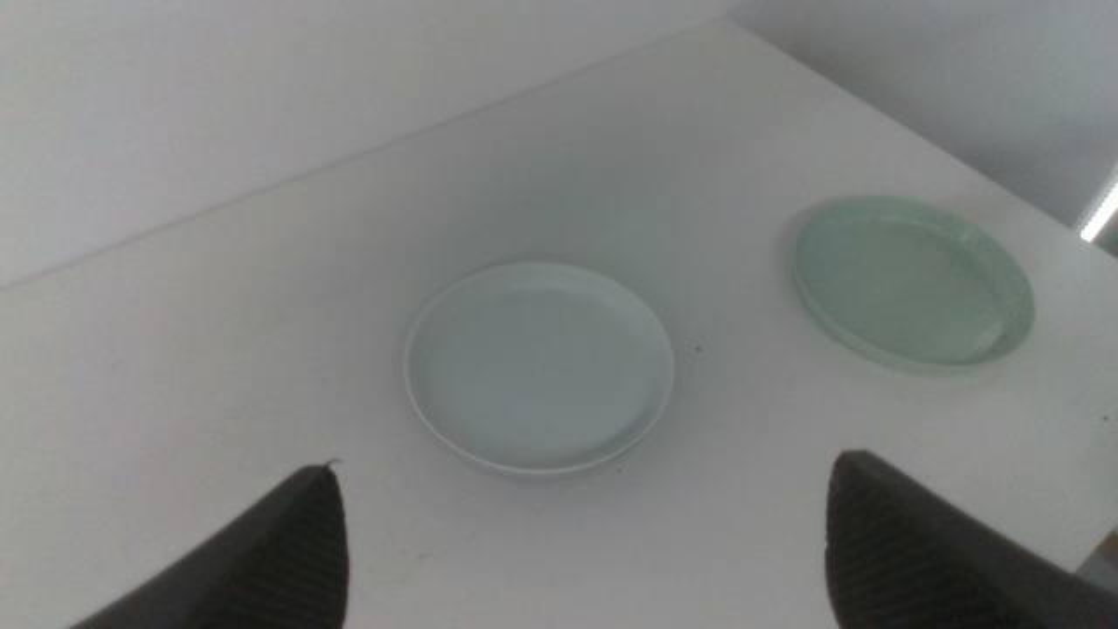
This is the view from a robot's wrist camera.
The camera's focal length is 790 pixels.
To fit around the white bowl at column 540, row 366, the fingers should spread 18.8 centimetres.
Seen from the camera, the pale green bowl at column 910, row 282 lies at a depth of 63.7 centimetres.
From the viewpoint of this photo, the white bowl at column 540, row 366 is 56.7 centimetres away.
